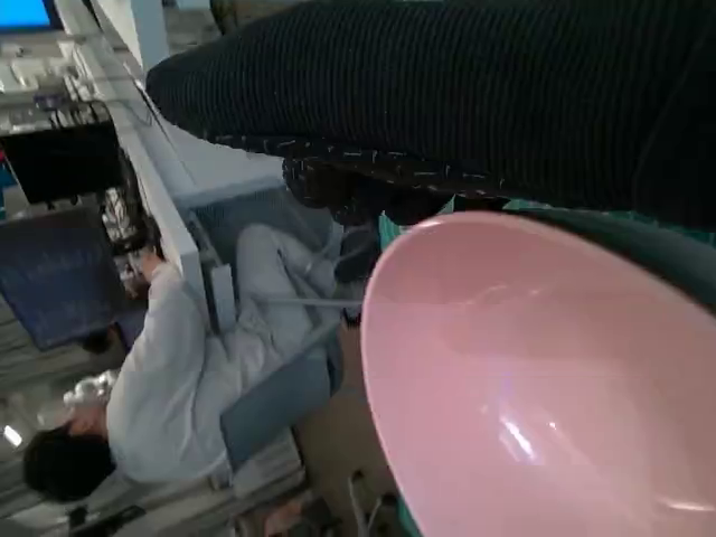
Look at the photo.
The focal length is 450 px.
I need to know: is the bowl seen at (537, 379) over 10 in from the camera? Format: JSON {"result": false}
The point at (564, 460) is how far from the camera in inches? Format: JSON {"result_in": 6}
Camera distance of the point at (427, 266) in inches? Format: JSON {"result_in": 5}
Please tell me the depth of the point at (530, 452) as seen from the camera. (Unit: inches) Format: JSON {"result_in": 6}
Distance of the point at (575, 416) from the lens in inches? Format: JSON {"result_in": 6}
